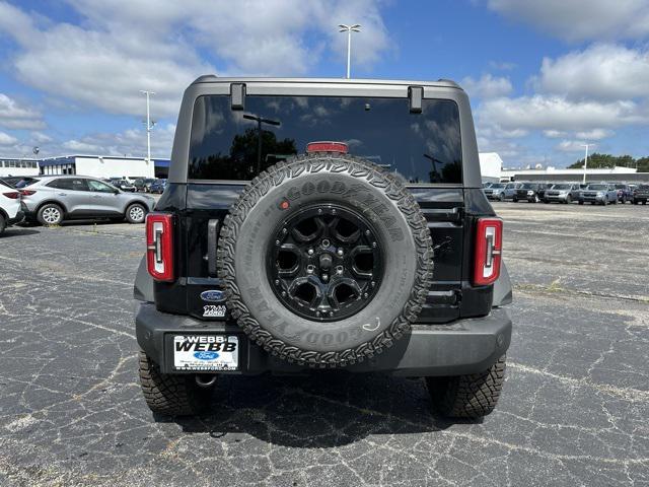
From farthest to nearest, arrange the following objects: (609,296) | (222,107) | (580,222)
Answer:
(580,222) > (609,296) > (222,107)

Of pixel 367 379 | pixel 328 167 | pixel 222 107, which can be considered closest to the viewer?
pixel 328 167

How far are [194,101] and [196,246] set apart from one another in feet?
2.80

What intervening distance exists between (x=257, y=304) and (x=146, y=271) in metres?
1.04

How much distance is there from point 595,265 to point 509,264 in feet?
5.55

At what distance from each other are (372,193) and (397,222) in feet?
0.59

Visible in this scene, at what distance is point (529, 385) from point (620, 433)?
77 cm

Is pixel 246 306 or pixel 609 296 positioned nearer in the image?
pixel 246 306

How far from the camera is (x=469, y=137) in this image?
2.84 metres

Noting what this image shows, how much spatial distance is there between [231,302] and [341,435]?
3.99ft

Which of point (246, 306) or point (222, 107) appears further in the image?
point (222, 107)

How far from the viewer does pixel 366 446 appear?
2844 millimetres

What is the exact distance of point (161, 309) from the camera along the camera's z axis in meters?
2.71

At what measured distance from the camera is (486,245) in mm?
2654

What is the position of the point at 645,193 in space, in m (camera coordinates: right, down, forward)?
(25.33, -3.96, 38.50)

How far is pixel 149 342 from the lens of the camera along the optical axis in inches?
102

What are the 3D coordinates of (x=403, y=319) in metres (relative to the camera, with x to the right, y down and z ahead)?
(0.38, 0.36, 2.33)

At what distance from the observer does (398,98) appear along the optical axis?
287 cm

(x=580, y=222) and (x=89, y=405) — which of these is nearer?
(x=89, y=405)

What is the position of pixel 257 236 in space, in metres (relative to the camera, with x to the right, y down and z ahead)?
(-0.32, -0.03, 2.30)

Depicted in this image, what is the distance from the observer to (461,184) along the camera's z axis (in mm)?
2795

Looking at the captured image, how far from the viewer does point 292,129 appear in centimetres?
289

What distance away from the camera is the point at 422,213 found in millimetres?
2572
